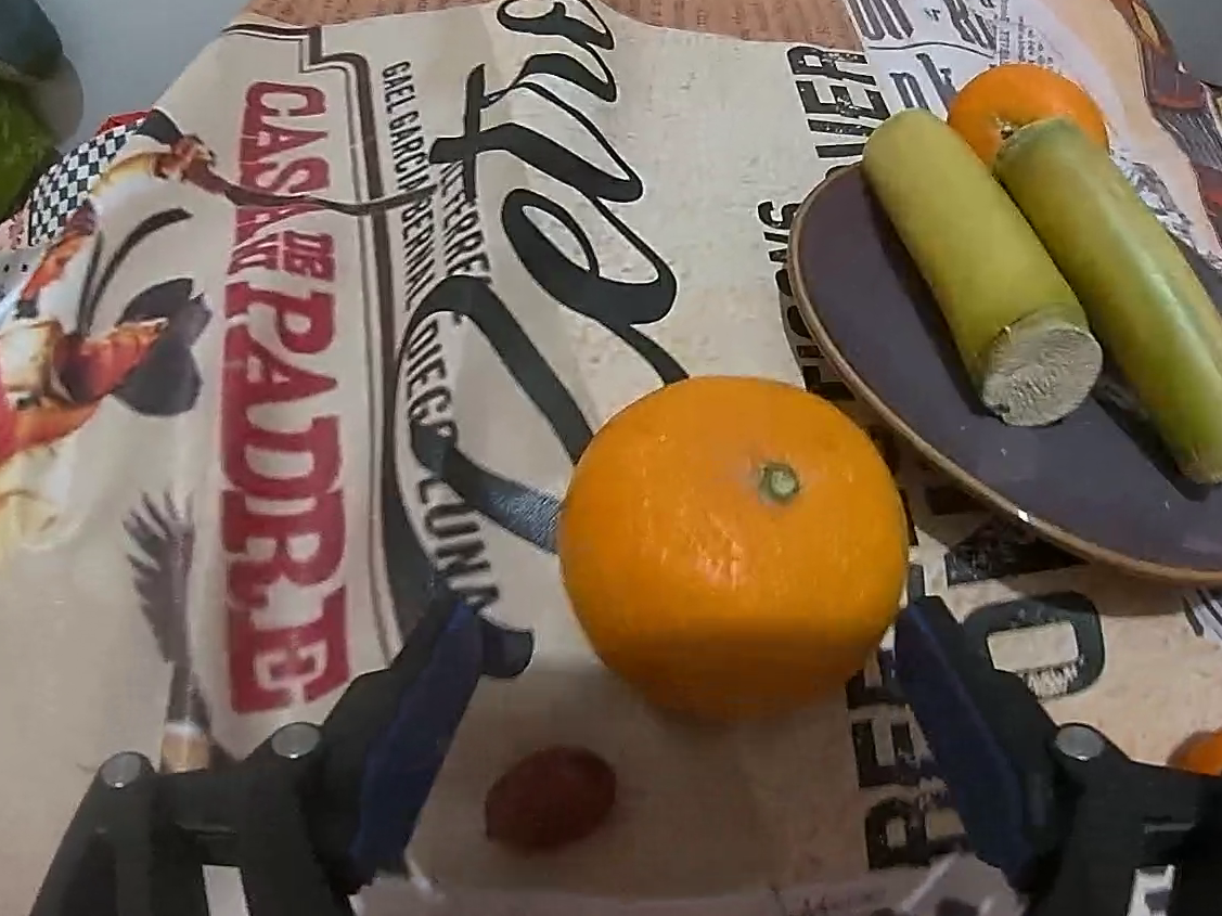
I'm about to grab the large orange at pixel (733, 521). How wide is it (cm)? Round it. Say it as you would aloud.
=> six centimetres
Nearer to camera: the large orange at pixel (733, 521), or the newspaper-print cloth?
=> the large orange
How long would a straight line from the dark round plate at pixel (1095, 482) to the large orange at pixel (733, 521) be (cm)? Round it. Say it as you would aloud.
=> eleven centimetres
